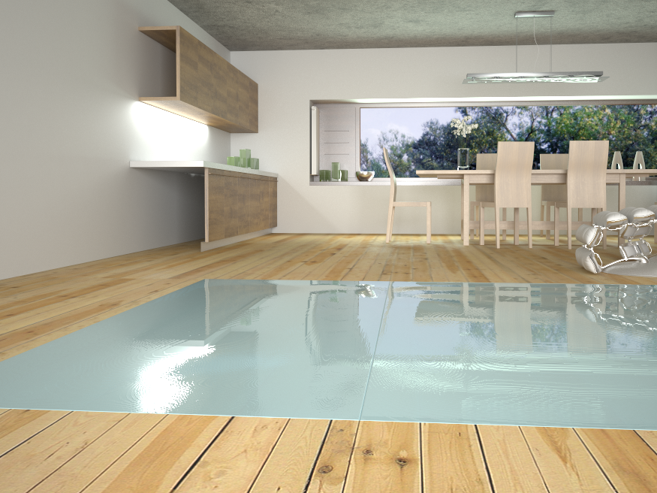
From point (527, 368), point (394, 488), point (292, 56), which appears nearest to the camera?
point (394, 488)

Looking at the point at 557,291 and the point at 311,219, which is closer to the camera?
the point at 557,291

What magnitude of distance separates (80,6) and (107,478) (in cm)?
448

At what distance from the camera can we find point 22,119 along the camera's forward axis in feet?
13.7

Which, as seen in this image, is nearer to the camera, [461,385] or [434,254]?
[461,385]

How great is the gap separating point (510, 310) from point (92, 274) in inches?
104

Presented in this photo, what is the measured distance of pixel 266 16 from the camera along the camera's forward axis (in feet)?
23.5

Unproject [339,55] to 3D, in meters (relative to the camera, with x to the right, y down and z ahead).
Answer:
(0.14, -2.54, 8.72)

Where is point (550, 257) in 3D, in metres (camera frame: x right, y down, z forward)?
(1.80, 0.09, 5.39)

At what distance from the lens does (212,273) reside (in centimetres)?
428

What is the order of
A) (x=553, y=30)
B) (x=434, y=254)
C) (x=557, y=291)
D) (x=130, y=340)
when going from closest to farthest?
1. (x=130, y=340)
2. (x=557, y=291)
3. (x=434, y=254)
4. (x=553, y=30)

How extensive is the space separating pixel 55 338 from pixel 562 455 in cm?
176

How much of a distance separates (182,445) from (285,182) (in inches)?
303

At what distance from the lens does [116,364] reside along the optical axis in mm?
1990

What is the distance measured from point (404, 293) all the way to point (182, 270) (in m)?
1.71

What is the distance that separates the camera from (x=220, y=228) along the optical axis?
248 inches

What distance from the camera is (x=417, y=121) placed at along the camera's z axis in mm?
9084

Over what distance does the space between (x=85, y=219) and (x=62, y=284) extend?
4.39 ft

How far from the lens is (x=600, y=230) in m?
4.14

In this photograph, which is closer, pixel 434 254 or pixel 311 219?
pixel 434 254

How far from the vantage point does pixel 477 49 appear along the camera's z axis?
8.50m

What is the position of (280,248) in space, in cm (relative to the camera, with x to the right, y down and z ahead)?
(-46, 2, 635)

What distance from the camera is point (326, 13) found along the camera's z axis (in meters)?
6.99
